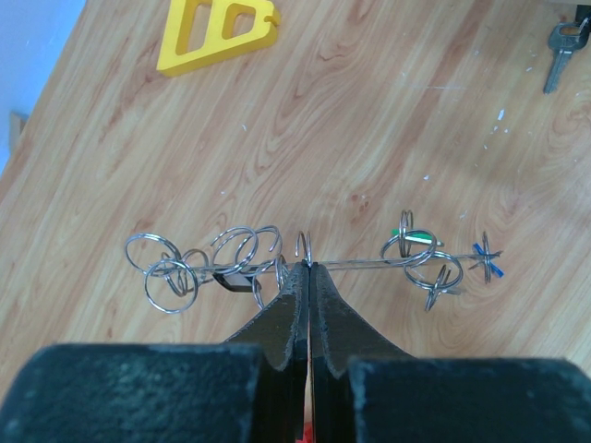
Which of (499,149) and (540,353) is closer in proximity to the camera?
(540,353)

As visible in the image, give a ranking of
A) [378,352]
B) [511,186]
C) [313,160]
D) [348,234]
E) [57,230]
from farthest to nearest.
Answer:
1. [57,230]
2. [313,160]
3. [348,234]
4. [511,186]
5. [378,352]

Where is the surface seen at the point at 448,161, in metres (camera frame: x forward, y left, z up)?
(0.300, -0.117, 0.045)

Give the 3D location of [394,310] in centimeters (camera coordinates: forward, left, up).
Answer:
(30.1, -7.6, -6.8)

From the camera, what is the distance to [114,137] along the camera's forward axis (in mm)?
446

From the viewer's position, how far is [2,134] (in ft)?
1.682

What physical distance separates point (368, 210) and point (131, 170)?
26.0 centimetres

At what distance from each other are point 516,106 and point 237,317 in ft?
0.924

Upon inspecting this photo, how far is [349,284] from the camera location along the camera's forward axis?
31.9cm

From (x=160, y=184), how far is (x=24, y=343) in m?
0.249

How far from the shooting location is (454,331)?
282 millimetres

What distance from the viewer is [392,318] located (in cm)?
30.1

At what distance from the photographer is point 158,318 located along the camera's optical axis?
39.0 centimetres

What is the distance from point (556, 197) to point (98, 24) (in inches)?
20.25

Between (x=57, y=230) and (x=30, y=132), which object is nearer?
(x=57, y=230)

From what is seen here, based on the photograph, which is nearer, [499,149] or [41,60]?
[499,149]

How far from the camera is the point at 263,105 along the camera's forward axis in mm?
373

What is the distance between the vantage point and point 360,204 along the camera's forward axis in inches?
12.73

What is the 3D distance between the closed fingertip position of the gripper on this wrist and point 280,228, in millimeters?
202

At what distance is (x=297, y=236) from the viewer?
342 millimetres

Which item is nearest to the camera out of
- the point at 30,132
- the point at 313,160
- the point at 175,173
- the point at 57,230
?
the point at 313,160

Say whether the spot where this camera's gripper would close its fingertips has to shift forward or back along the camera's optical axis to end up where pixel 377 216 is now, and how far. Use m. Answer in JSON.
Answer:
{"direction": "forward", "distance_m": 0.168}

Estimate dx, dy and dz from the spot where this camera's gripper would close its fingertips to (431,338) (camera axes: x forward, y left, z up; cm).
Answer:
(13.9, -9.5, -6.7)

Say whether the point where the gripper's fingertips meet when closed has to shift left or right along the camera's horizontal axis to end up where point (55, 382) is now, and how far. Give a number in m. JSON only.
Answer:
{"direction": "left", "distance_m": 0.025}

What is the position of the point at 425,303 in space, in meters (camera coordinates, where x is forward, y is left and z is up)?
(0.293, -0.097, -0.061)

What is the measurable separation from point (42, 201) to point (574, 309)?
0.538m

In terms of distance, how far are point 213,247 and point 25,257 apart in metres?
0.262
